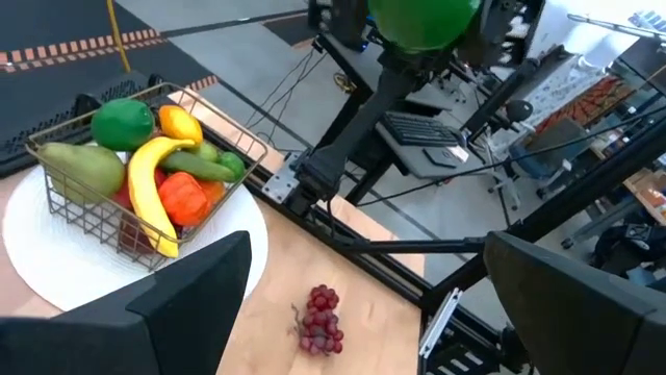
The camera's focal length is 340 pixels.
The camera is separated from the pear at (78, 168) by 41 cm.
As far as I can tell, the banana at (149, 198) is 44 cm from the camera.
From the lens, pixel (27, 96) is about 156 cm away.
